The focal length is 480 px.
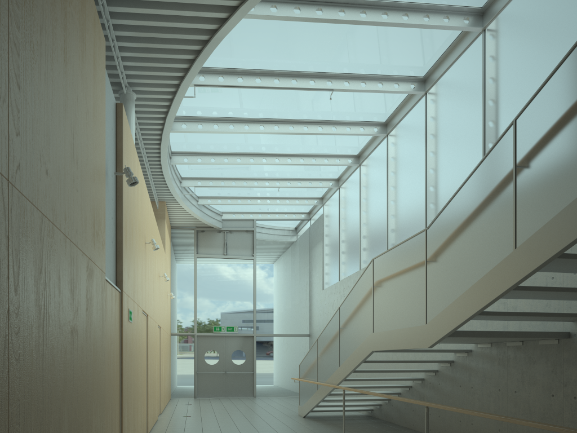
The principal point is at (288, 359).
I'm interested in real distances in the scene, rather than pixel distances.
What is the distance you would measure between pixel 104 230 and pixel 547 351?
4.82 meters

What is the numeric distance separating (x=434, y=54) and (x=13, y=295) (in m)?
7.95

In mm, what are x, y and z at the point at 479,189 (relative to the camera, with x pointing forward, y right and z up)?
(4075, 1624, 1453)

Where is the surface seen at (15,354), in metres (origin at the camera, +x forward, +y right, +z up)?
(2.12, -1.21, 0.02)

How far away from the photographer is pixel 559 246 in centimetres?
316

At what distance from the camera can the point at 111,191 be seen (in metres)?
4.99

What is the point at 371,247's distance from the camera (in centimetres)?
1092

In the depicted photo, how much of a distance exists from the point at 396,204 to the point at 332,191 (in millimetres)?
4810

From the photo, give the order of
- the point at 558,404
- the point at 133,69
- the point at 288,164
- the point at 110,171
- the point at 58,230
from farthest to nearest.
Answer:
the point at 288,164 > the point at 133,69 > the point at 558,404 > the point at 110,171 > the point at 58,230

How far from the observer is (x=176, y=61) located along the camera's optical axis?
21.4 feet

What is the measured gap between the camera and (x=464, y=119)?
7.17 metres

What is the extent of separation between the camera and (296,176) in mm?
12907

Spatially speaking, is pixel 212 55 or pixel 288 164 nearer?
pixel 212 55

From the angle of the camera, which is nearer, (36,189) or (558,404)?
(36,189)

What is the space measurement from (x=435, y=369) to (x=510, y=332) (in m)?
3.01

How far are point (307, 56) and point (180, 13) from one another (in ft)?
8.22

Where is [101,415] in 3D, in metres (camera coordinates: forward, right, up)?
(4.05, -1.58, -0.47)

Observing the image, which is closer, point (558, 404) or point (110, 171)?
point (110, 171)

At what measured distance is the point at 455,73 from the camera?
7418 mm

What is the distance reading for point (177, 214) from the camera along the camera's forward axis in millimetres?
14332

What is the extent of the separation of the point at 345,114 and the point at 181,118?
10.5 feet

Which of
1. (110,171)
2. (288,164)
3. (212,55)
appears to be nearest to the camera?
(110,171)

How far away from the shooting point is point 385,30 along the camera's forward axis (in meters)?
6.89
